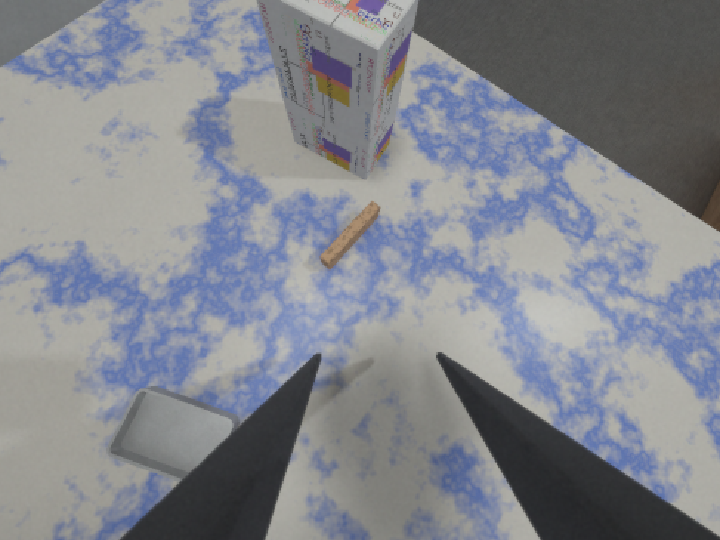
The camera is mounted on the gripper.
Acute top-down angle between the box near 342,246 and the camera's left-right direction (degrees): 50
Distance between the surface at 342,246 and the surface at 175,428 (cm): 16.4
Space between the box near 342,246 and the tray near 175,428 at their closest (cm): 11.9
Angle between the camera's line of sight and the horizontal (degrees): 74
